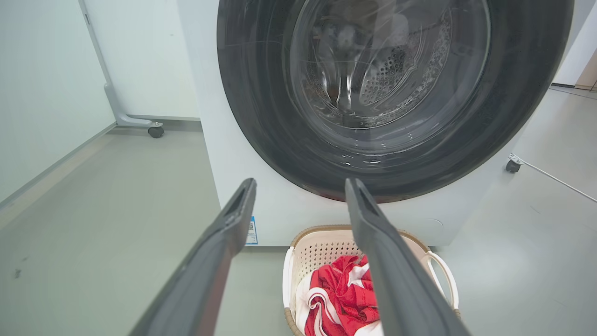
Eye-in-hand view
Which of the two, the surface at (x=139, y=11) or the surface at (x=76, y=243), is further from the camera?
The surface at (x=139, y=11)
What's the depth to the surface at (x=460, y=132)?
Approximately 15.4 inches
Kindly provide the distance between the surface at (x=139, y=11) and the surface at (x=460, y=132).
Approximately 47.7 inches
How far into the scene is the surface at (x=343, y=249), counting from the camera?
Approximately 21.1 inches
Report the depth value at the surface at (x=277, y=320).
Approximately 19.2 inches
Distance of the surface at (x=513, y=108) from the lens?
Approximately 14.0 inches
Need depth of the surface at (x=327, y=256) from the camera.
Approximately 21.1 inches
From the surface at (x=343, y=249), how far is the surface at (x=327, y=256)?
Approximately 1.6 inches
